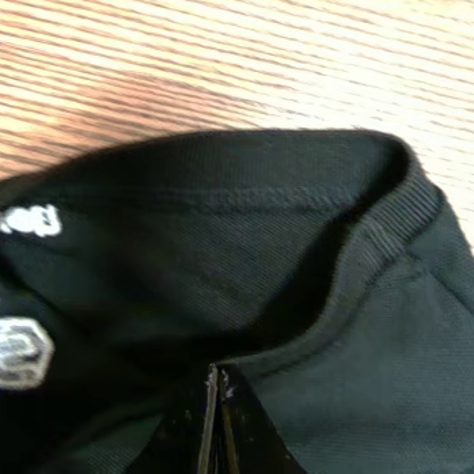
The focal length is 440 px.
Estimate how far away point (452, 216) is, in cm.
12.4
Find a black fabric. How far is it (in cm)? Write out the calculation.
Pixel: (260, 249)
Edge pixels: (281, 131), (281, 433)
Size in pixels = 433 − 131 = 302 px
Actual size ≈ 8.2 cm
Depth = focal length × actual size / size in pixels = 440 × 8.2 / 302 = 11.9 cm
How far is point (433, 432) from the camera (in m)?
0.122
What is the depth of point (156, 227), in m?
0.118
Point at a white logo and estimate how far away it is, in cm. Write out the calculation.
Pixel: (15, 344)
Edge pixels: (13, 318), (13, 389)
Size in pixels = 389 − 318 = 71 px
Actual size ≈ 1.9 cm
Depth = focal length × actual size / size in pixels = 440 × 1.9 / 71 = 11.8 cm
